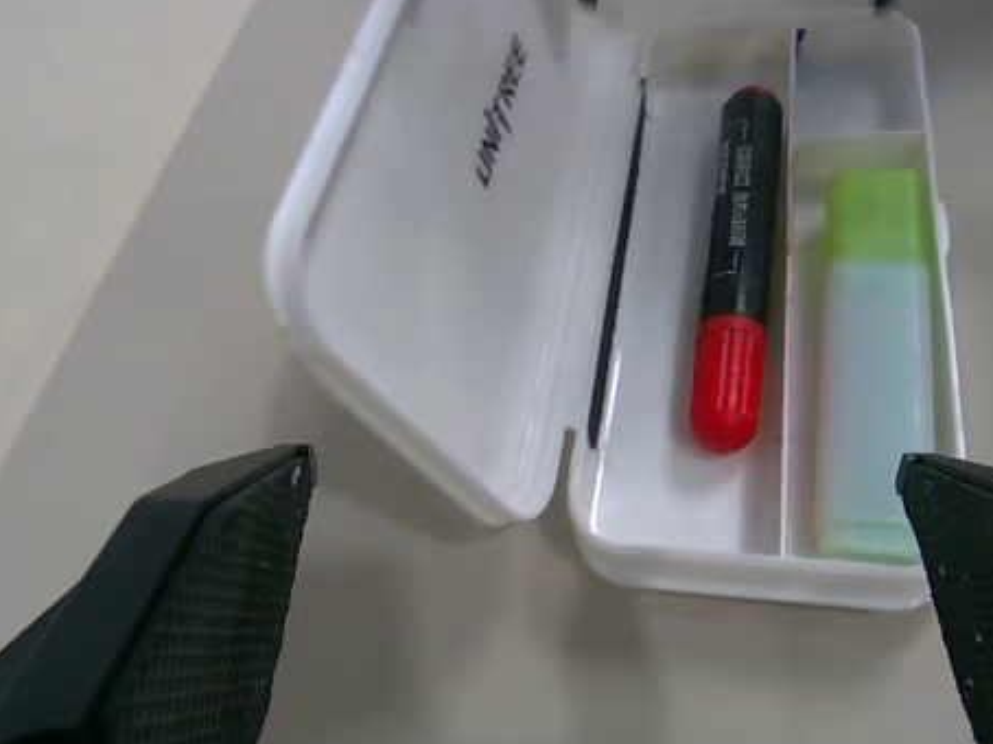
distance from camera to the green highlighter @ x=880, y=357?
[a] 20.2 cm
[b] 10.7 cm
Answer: a
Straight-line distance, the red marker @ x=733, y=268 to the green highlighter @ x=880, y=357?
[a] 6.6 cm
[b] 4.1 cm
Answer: b
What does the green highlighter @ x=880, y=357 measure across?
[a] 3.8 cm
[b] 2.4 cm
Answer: b
